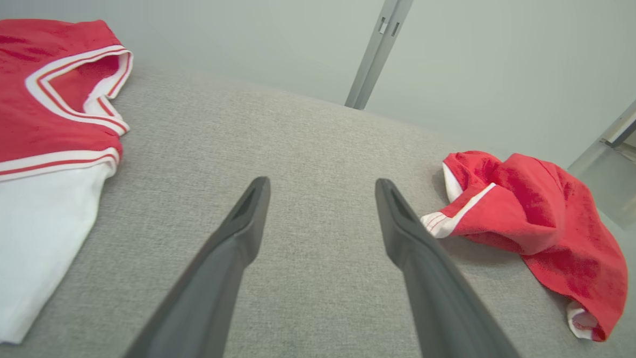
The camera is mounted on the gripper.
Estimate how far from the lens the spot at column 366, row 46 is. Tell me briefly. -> The spot at column 366, row 46 sits about 70.6 centimetres away.
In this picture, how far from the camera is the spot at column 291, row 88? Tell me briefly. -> It's 76.1 centimetres away.
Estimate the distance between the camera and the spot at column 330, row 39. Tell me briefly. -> That's 68.4 centimetres.
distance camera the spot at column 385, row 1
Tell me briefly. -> 64.3 centimetres, roughly.
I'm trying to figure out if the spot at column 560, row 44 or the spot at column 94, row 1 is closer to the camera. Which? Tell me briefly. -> The spot at column 94, row 1 is in front.
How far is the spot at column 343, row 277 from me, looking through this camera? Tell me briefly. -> 20.7 centimetres from the camera.
